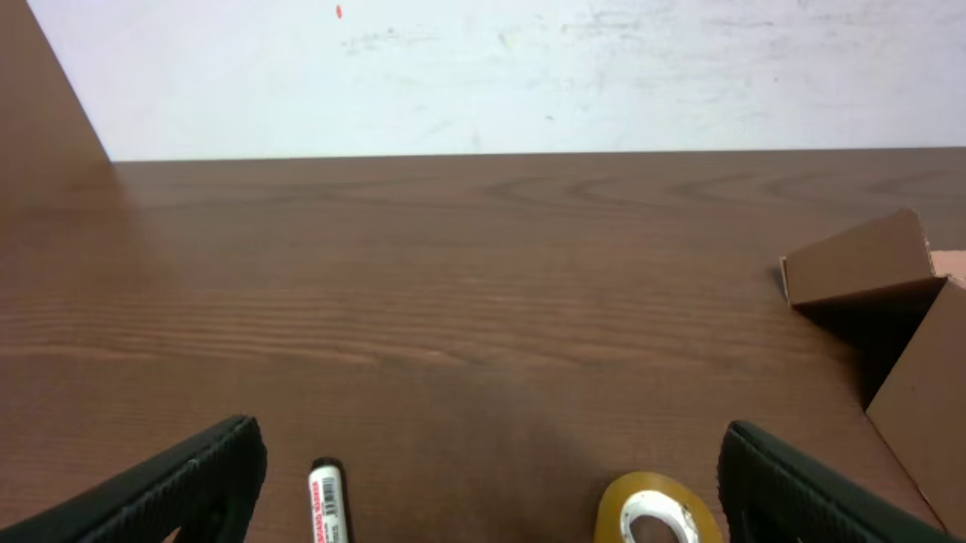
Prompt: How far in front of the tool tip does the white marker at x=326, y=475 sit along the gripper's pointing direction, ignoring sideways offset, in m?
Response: 0.111 m.

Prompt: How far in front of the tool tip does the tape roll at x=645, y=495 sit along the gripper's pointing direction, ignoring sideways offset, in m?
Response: 0.091 m.

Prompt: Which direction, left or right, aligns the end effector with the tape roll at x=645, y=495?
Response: Right.

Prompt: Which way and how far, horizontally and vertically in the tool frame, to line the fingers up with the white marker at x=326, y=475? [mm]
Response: Left: 83 mm and down: 135 mm.

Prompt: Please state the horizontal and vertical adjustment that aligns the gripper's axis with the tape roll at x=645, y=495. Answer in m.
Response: Right: 0.076 m and down: 0.125 m.

